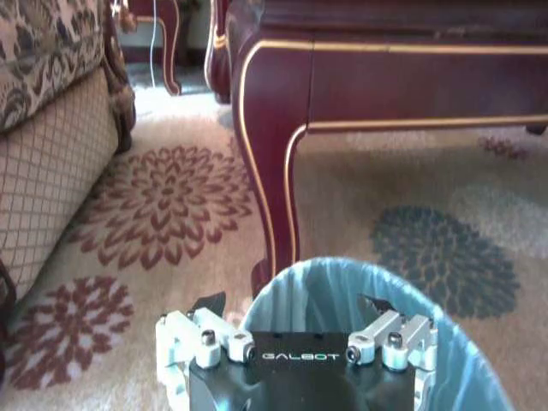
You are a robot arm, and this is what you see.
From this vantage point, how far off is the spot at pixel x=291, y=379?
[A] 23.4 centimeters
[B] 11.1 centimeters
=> [B] 11.1 centimeters
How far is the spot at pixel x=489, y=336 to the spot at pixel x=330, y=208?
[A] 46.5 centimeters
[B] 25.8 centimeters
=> [A] 46.5 centimeters
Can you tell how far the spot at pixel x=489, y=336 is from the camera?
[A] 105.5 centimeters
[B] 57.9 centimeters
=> [B] 57.9 centimeters
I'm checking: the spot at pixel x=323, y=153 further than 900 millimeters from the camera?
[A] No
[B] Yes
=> [B] Yes
